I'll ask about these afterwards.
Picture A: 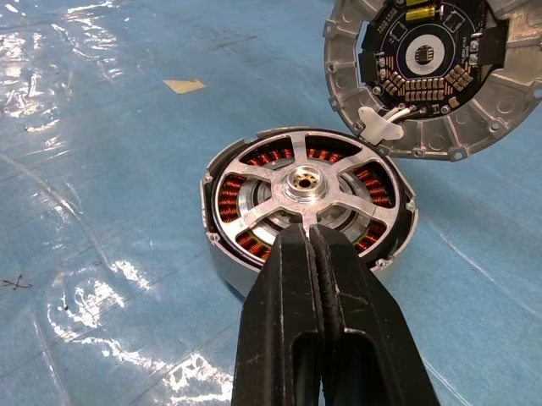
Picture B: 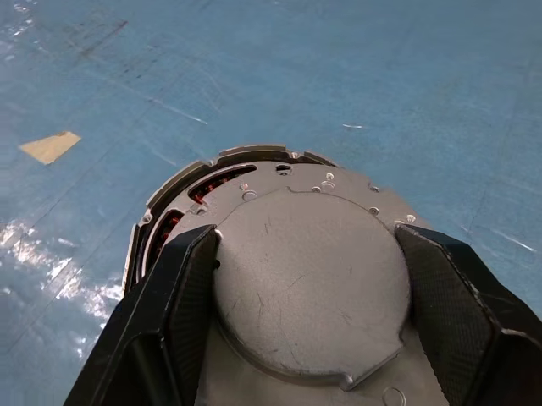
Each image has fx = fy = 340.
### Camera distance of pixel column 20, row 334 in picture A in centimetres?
13.3 cm

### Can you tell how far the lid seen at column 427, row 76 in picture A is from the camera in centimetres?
14.0 cm

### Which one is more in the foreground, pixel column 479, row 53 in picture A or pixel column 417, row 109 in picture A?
pixel column 479, row 53 in picture A

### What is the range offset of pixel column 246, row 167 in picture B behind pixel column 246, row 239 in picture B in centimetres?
3.5 cm

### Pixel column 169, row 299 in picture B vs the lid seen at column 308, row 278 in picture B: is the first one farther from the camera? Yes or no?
no

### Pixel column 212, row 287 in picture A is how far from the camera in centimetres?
15.1 cm

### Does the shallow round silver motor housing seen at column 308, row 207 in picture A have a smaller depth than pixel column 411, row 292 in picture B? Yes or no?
no

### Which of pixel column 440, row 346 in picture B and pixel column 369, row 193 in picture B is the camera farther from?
pixel column 369, row 193 in picture B

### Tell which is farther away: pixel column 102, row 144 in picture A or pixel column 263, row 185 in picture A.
pixel column 102, row 144 in picture A

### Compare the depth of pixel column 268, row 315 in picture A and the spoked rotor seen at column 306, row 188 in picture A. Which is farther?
the spoked rotor seen at column 306, row 188 in picture A

